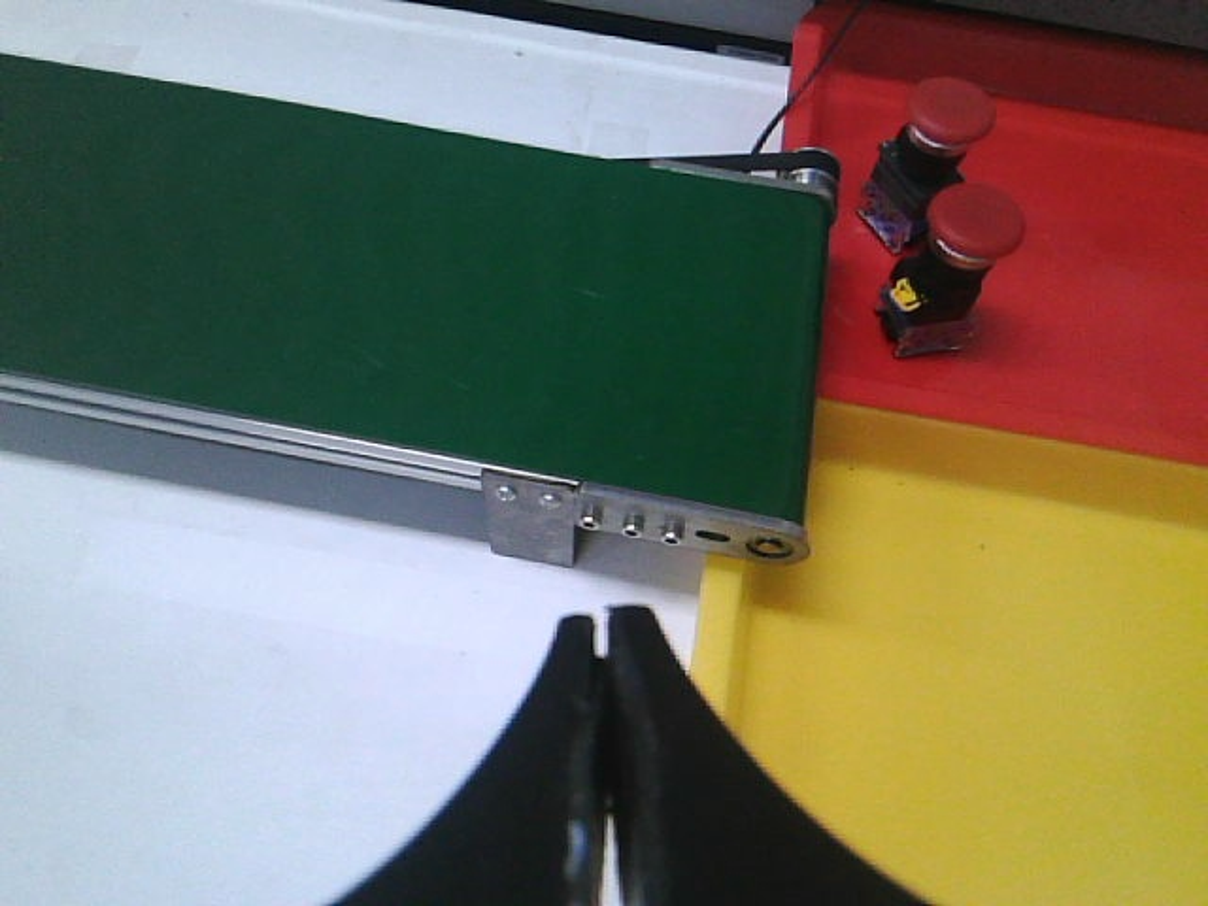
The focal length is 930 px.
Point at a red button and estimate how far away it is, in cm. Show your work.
Location: (950, 108)
Edges: (908, 112), (993, 112)
Apparent span = 993 − 908 = 85 px
Physical span ≈ 3.5 cm
Distance from the camera = focal length × physical span / apparent span = 930 × 3.5 / 85 = 38.3 cm
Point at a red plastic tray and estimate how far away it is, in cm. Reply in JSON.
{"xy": [1088, 353], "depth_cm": 43.6}
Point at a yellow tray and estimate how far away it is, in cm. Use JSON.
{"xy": [971, 684], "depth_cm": 35.6}
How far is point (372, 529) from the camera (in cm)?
37.9
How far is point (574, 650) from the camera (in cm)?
10.0
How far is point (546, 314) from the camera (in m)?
0.349
